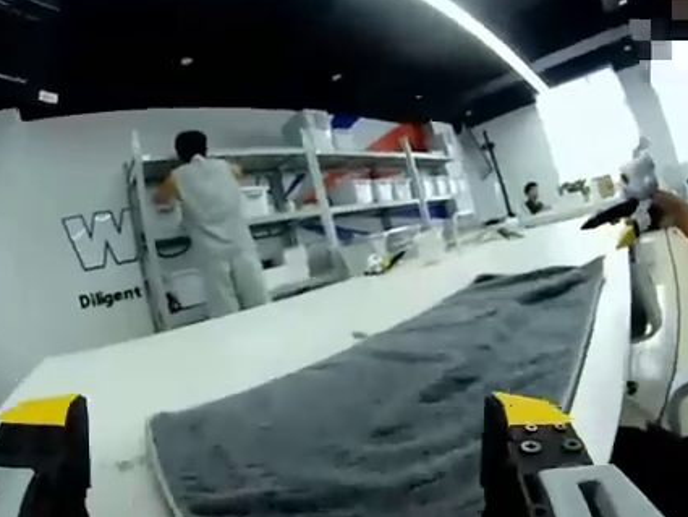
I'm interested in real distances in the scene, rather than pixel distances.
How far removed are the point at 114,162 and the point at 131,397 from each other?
9.026 ft

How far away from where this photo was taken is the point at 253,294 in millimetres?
2176

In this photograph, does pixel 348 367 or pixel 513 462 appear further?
pixel 348 367

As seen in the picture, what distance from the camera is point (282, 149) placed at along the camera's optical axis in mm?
2839

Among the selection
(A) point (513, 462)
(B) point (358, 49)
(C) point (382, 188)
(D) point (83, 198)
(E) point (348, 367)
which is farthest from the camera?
(C) point (382, 188)

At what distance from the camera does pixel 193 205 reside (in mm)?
1954

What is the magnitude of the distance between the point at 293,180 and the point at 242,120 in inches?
34.01

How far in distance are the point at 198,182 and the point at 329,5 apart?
73.36 inches

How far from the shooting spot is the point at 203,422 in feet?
0.987

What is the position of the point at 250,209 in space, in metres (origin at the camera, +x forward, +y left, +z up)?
(2.565, 0.719, 0.376)

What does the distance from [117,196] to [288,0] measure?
2.143 metres

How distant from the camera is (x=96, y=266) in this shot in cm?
218.6

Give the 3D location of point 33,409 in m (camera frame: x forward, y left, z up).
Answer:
(0.069, 0.098, -0.052)

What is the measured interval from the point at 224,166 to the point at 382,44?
2268mm

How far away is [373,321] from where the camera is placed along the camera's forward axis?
0.650 metres

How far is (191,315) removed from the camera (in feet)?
7.284

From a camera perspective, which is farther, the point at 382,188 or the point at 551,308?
the point at 382,188

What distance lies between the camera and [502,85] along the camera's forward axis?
16.230ft

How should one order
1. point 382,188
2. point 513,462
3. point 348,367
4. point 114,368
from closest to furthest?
point 513,462 → point 348,367 → point 114,368 → point 382,188

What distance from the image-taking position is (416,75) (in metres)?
3.932

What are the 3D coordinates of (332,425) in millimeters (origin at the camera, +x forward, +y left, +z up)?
(274, 5, -144)

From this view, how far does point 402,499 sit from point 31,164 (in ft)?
10.164
